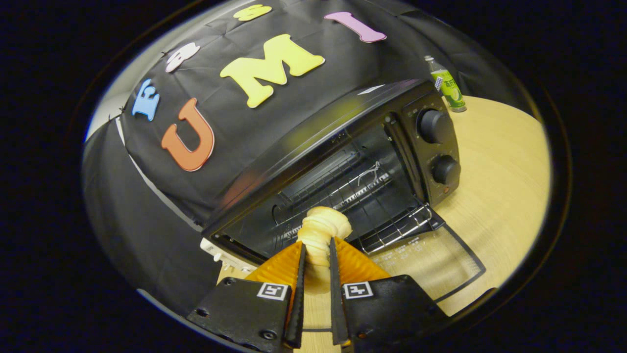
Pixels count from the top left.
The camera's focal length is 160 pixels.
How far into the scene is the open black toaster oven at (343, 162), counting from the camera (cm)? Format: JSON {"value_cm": 36.1}
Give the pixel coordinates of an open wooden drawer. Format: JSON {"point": null}
